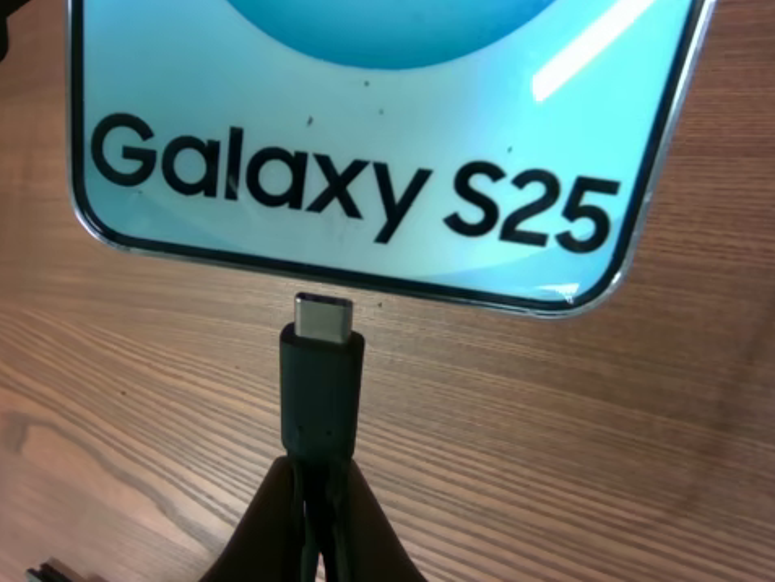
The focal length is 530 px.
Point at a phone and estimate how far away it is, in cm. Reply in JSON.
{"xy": [389, 143], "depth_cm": 7.0}
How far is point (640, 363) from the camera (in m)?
0.272
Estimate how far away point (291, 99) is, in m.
0.070
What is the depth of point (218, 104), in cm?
7.2
